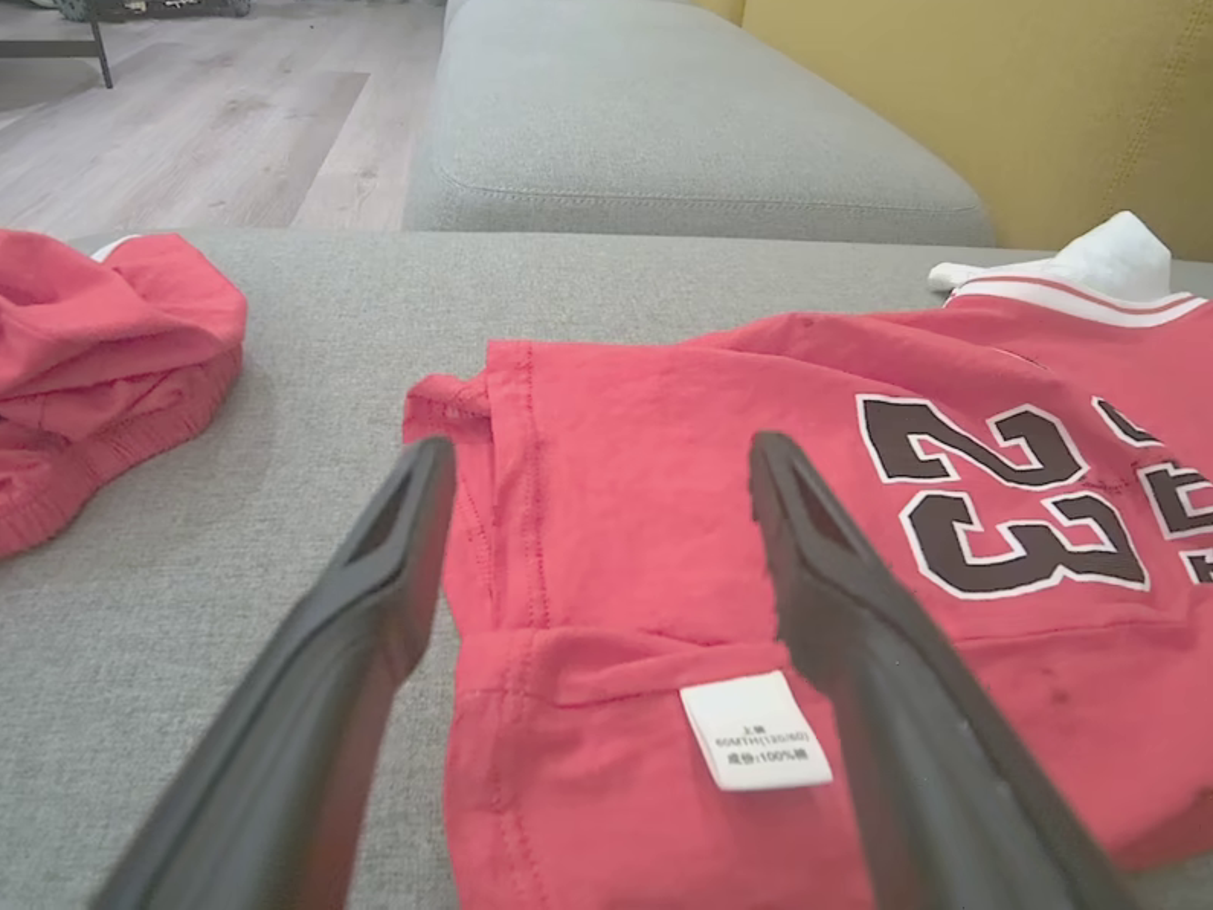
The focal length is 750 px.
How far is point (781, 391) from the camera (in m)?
0.29
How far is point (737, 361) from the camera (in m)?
0.30
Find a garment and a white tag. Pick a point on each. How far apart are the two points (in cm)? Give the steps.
Garment: at (3, 365), depth ≈ 21.3 cm
White tag: at (749, 724), depth ≈ 17.2 cm
Difference across the image ≈ 22.5 cm
Depth difference = 21.3 - 17.2 = 4.1 cm
Total distance = √(difference across the image² + depth difference²) = √(22.5² + 4.1²) = 22.9 cm
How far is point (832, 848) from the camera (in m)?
0.16
